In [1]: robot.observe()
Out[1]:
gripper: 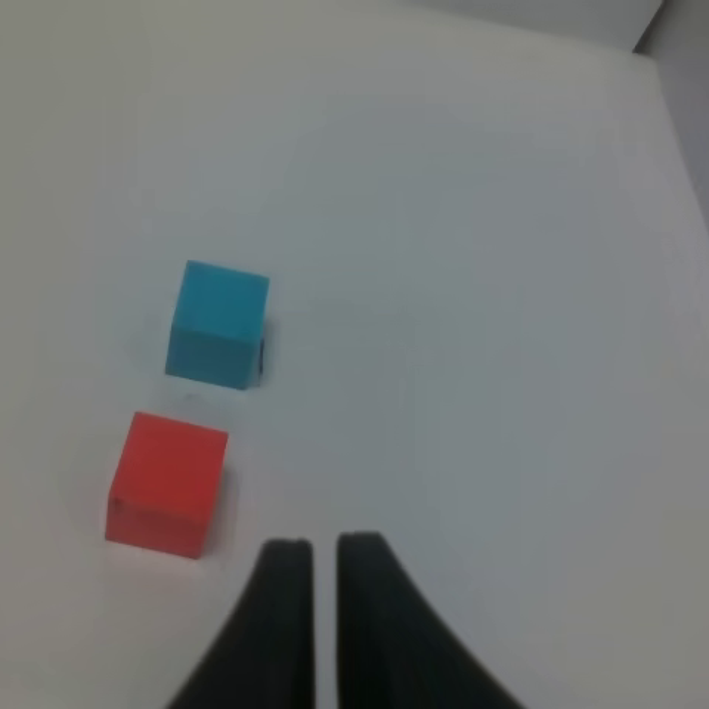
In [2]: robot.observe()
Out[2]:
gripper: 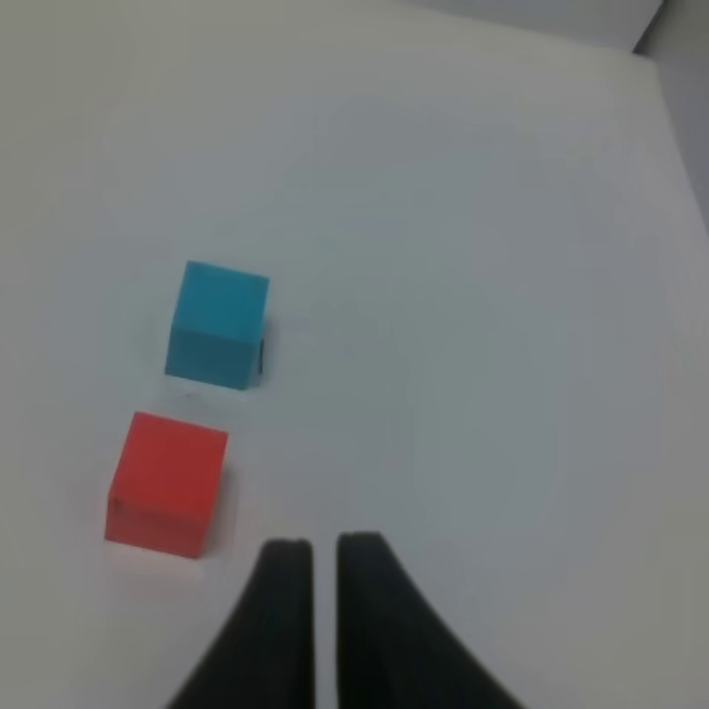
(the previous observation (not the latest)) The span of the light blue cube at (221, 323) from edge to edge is 41 mm.
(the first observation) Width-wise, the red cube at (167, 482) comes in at 41 mm.
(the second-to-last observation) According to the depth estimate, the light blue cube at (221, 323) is 410 mm from the camera.
